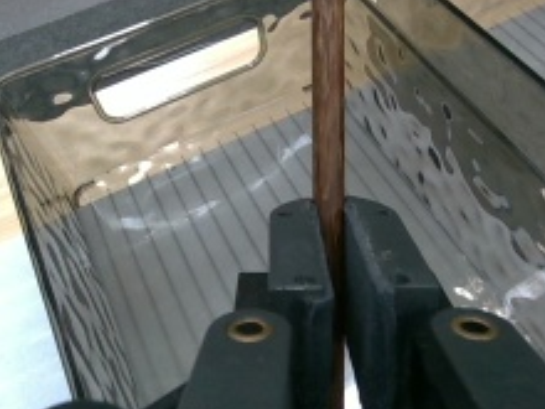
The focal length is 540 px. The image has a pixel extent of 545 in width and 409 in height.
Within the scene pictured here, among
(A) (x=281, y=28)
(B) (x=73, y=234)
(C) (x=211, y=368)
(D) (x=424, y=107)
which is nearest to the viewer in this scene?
(C) (x=211, y=368)

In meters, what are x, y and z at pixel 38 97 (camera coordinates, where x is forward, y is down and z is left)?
(0.226, -0.044, 0.097)

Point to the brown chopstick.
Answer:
(328,95)

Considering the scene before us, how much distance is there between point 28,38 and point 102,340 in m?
1.476

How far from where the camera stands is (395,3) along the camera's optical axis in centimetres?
24.7

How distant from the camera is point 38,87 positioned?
0.222 metres

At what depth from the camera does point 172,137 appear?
0.282 m

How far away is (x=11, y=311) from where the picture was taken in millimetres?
242

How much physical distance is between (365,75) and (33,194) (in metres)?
0.151

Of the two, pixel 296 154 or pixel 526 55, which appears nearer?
pixel 296 154

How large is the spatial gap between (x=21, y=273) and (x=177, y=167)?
0.089m

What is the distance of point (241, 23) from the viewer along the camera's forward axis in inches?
9.61

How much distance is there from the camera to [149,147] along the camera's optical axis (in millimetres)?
280

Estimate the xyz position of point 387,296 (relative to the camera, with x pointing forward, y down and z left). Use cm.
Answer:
(7.5, 1.3, -1.6)

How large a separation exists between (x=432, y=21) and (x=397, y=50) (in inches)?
1.15

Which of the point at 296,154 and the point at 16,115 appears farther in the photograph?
the point at 296,154

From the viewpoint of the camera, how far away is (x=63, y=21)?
4.860ft

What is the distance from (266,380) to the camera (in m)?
0.060
